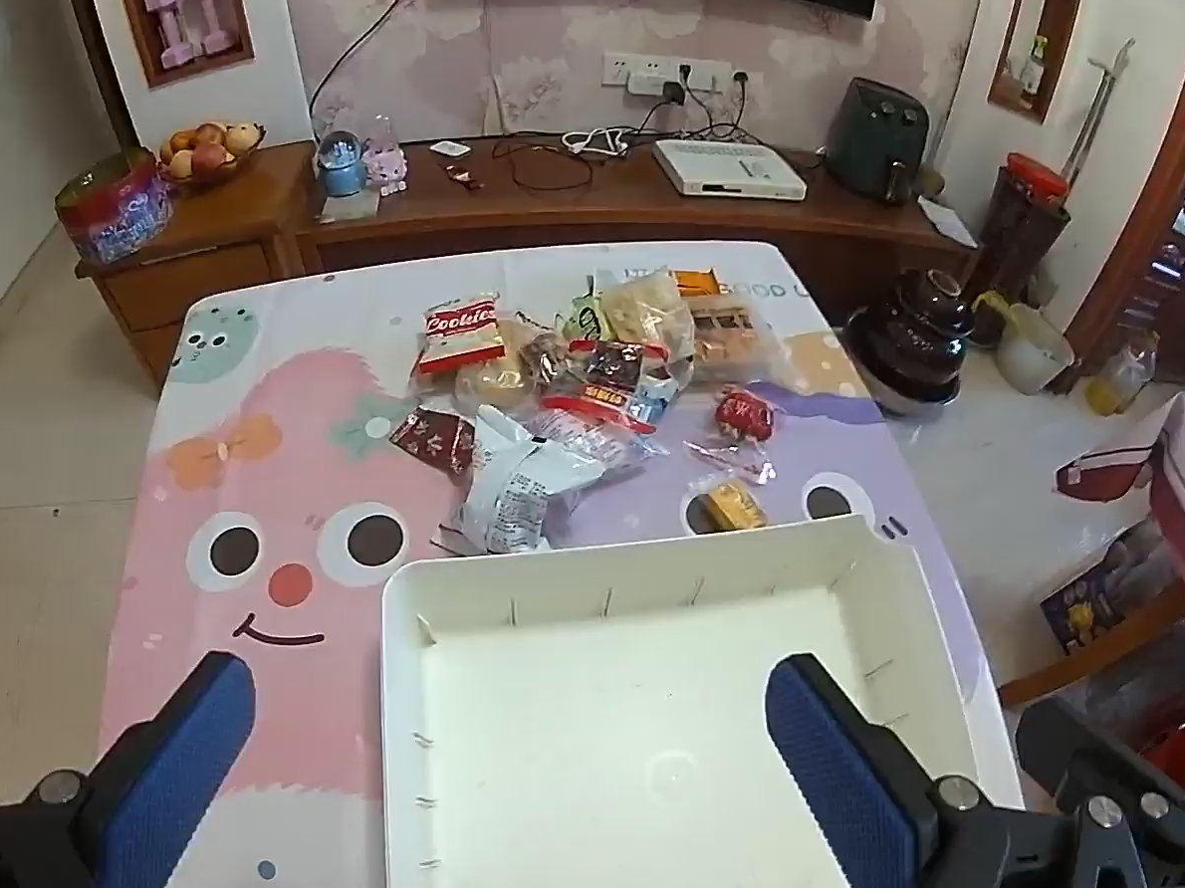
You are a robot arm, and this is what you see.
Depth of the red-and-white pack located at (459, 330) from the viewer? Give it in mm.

About 488 mm

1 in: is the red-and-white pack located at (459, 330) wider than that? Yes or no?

Yes

